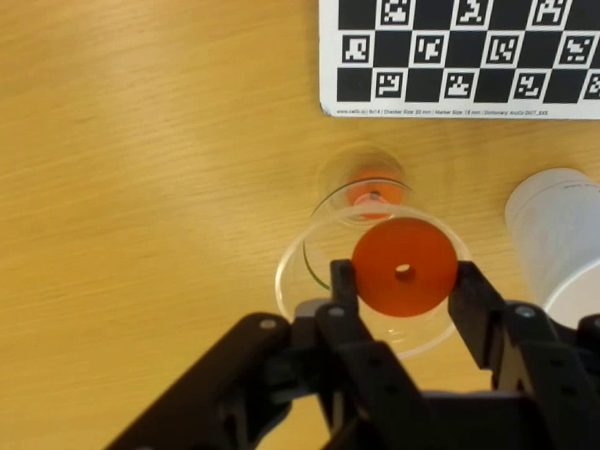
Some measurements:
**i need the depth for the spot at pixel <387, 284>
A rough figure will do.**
About 16 centimetres from the camera.

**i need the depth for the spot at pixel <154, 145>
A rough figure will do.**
About 30 centimetres from the camera.

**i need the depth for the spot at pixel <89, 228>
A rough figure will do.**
About 34 centimetres from the camera.

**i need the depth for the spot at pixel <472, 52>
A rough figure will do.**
About 25 centimetres from the camera.

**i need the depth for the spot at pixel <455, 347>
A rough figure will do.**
About 38 centimetres from the camera.

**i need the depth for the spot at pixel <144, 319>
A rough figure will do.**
About 38 centimetres from the camera.

